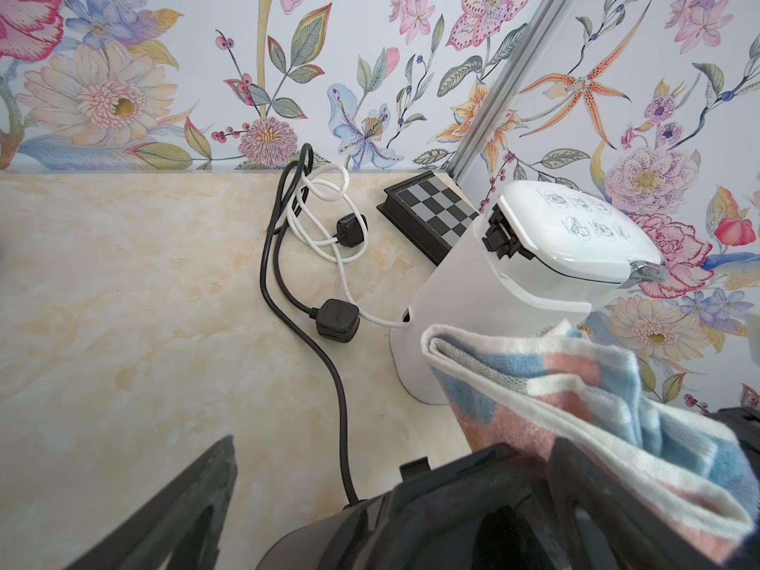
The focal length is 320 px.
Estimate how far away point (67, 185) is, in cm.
35.7
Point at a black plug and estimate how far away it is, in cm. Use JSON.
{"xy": [337, 317], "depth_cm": 34.9}
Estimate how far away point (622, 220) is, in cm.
30.4
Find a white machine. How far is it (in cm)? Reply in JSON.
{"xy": [546, 258], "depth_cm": 23.3}
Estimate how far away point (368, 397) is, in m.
0.35
